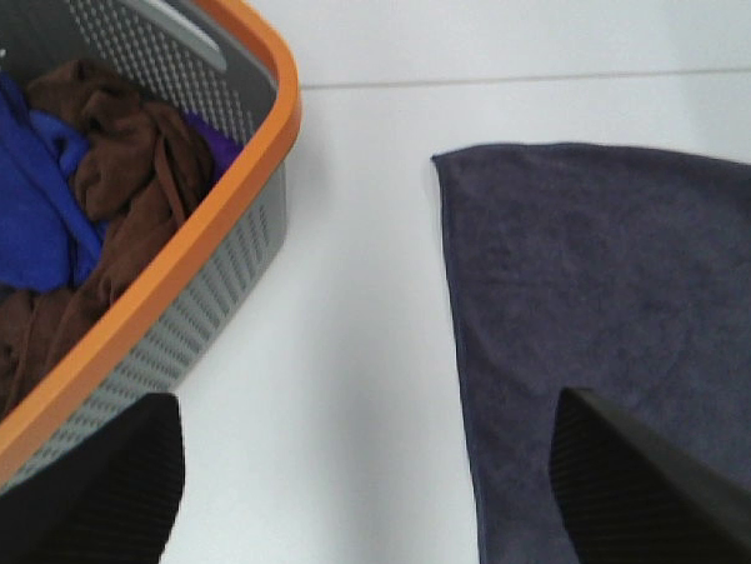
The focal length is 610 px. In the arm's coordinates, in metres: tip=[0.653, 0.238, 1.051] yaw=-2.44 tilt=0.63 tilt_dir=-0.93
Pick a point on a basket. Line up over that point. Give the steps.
Basket: at (206, 56)
Spot straight below the gripper: (335, 440)
Gap right in the image: about -0.083 m
Gap up in the image: about 0.219 m
Image right, in the arm's axes = (cos(yaw), sin(yaw)) = (cos(-2.44), sin(-2.44)) = (-0.764, -0.645)
Image up, in the arm's axes = (-sin(yaw), cos(yaw)) = (0.645, -0.764)
Move = gap right * image right + gap up * image up = -0.083 * (-0.764, -0.645) + 0.219 * (0.645, -0.764) = (0.205, -0.114) m
New position = tip + move = (0.653, 0.238) + (0.205, -0.114) = (0.858, 0.124) m
Distance to move = sqrt(0.205^2 + (-0.114)^2) = 0.235 m
Lined up before the move (within 0.02 m)? 0.235 >= 0.02, so no
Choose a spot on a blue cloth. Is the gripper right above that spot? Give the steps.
Blue cloth: at (34, 240)
Spot straight below the gripper: (335, 440)
Gap right in the image: about -0.190 m
Gap up in the image: about 0.119 m
Image right, in the arm's axes = (cos(yaw), sin(yaw)) = (cos(-2.44), sin(-2.44)) = (-0.764, -0.645)
Image up, in the arm's axes = (-sin(yaw), cos(yaw)) = (0.645, -0.764)
Move = gap right * image right + gap up * image up = -0.190 * (-0.764, -0.645) + 0.119 * (0.645, -0.764) = (0.222, 0.032) m
New position = tip + move = (0.653, 0.238) + (0.222, 0.032) = (0.875, 0.270) m
Distance to move = sqrt(0.222^2 + 0.032^2) = 0.224 m
Lined up (within 0.02 m)? 0.224 >= 0.02, so no
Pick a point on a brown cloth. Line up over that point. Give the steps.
Brown cloth: at (141, 178)
Spot straight below the gripper: (335, 440)
Gap right in the image: about -0.128 m
Gap up in the image: about 0.161 m
Image right, in the arm's axes = (cos(yaw), sin(yaw)) = (cos(-2.44), sin(-2.44)) = (-0.764, -0.645)
Image up, in the arm's axes = (-sin(yaw), cos(yaw)) = (0.645, -0.764)
Move = gap right * image right + gap up * image up = -0.128 * (-0.764, -0.645) + 0.161 * (0.645, -0.764) = (0.202, -0.040) m
New position = tip + move = (0.653, 0.238) + (0.202, -0.040) = (0.855, 0.198) m
Distance to move = sqrt(0.202^2 + (-0.040)^2) = 0.206 m
Lined up before the move (within 0.02 m)? 0.206 >= 0.02, so no
